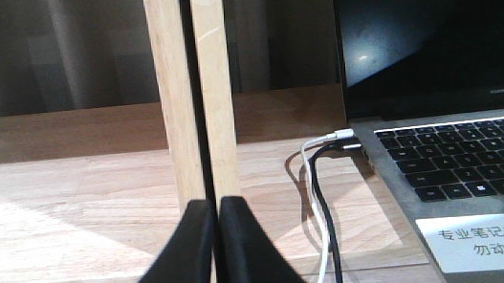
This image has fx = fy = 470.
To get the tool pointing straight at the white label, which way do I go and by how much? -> 18.1 centimetres right and 12.2 centimetres down, then it's aligned.
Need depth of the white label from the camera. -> Roughly 31.4 centimetres from the viewpoint.
